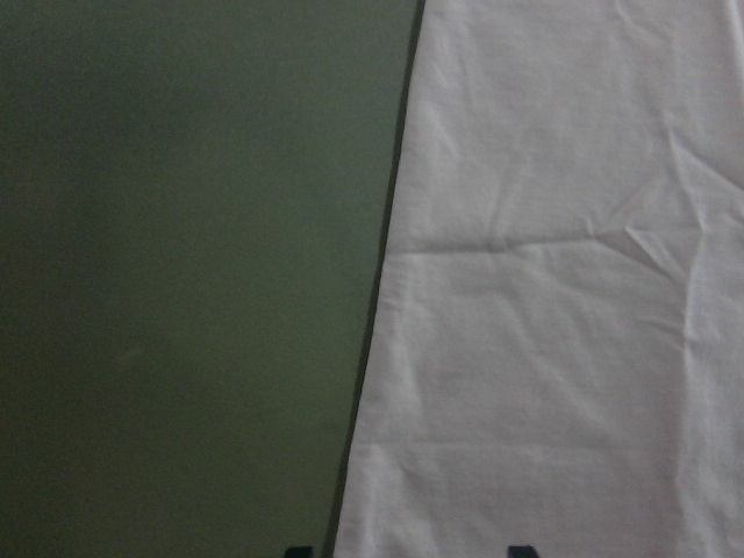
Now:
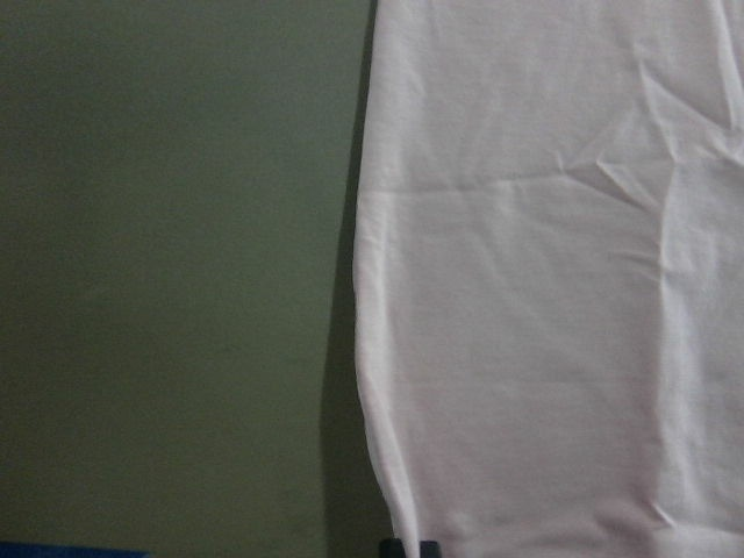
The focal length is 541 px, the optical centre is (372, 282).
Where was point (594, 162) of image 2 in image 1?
[623, 228]
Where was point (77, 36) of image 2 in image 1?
[120, 96]
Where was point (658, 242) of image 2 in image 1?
[685, 309]
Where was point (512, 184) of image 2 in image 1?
[541, 248]
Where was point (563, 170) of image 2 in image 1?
[592, 235]
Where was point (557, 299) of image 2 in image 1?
[584, 365]
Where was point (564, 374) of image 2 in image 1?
[589, 440]
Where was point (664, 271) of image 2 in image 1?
[688, 341]
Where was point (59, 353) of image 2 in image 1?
[92, 409]
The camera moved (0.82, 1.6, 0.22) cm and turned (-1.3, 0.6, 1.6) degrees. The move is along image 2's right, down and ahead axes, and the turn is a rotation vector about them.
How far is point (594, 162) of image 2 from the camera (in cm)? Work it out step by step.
In image 1: (623, 228)
Lens distortion: small
Corrected for the turn = (623, 228) rotated by (1.3, -0.6, -1.6) degrees = (615, 209)
Disparity in y = 209 - 162 = 47 px
Pixels from centre = 209 - 282 = -73 px
Depth = (focal length × move down - pixels from centre × move ahead) / disparity = (541 × 1.6 - (-73) × 0.22) / 47 = (865.6 - (-16.06)) / 47 = 881.66 / 47 = 18.8 cm
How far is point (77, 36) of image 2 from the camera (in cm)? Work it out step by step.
In image 1: (120, 96)
Lens distortion: small
Corrected for the turn = (120, 96) rotated by (1.3, -0.6, -1.6) degrees = (106, 88)
Disparity in y = 88 - 36 = 52 px
Pixels from centre = 88 - 282 = -194 px
Depth = (focal length × move down - pixels from centre × move ahead) / disparity = (541 × 1.6 - (-194) × 0.22) / 52 = (865.6 - (-42.68)) / 52 = 908.28 / 52 = 17.5 cm
